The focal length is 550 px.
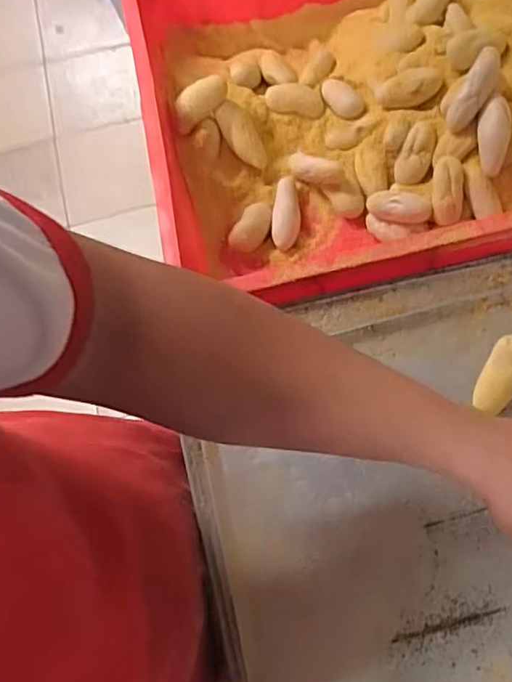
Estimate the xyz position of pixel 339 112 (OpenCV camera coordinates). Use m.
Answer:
(0.104, -0.248, 0.664)

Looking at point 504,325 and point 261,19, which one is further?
point 261,19

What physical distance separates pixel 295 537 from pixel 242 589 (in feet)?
0.195

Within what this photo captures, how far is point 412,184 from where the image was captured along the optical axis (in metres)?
0.605

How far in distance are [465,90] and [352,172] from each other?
14.1cm

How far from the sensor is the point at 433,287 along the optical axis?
1.647ft

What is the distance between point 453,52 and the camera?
0.592 metres

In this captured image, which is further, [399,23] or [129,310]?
[399,23]

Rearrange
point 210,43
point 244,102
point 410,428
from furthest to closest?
point 210,43
point 244,102
point 410,428

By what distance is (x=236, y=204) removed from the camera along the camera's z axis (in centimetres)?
68.7

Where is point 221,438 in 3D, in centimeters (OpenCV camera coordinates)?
(-1.7, 6.2, 34.5)

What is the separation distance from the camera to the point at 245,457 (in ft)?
1.602

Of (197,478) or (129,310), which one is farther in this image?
(197,478)

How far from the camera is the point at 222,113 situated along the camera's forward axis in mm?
686

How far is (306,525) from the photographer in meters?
0.447

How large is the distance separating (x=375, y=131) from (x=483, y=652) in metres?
0.534

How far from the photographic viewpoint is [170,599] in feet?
1.194

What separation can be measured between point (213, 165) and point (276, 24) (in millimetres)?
232

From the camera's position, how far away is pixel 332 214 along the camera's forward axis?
2.135 feet

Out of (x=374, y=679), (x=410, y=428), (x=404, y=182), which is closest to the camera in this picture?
(x=410, y=428)

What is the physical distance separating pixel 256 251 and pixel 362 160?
0.158 m

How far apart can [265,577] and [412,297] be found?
0.915 feet

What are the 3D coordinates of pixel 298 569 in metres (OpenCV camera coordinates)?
(0.036, 0.190, 0.437)
